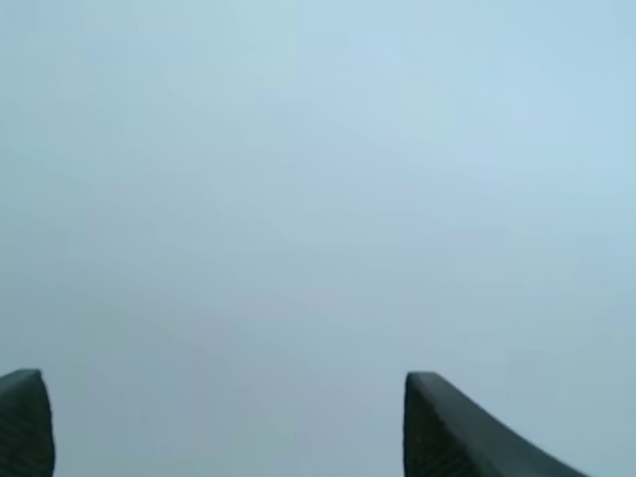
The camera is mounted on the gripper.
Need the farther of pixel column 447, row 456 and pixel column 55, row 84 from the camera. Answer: Pixel column 55, row 84
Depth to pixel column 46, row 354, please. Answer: 30.7 cm
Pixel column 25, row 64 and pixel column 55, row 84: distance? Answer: 1.7 cm
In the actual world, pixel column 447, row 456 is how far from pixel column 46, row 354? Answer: 26.3 cm
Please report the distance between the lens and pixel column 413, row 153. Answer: 33.3 cm
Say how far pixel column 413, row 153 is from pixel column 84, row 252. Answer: 17.3 cm
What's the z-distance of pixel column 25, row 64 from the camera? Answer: 30.5 cm
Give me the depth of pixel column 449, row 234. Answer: 33.6 cm
